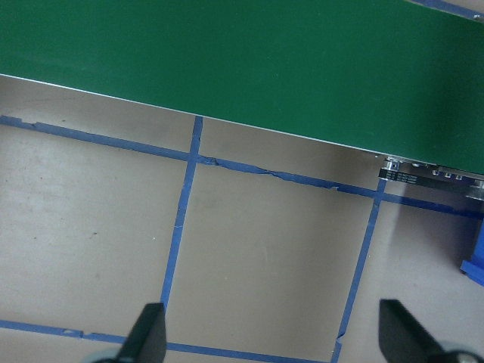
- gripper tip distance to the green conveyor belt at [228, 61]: 23.8 cm
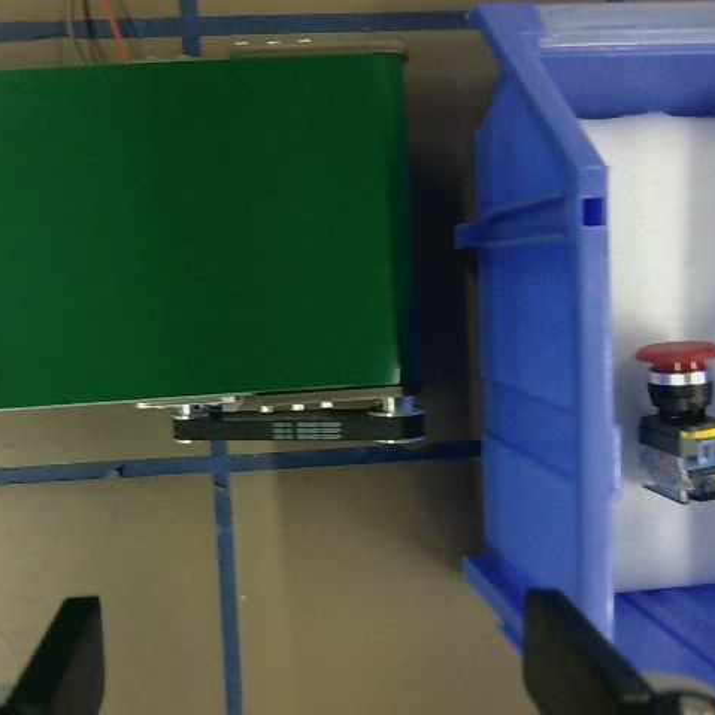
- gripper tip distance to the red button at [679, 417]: 28.0 cm
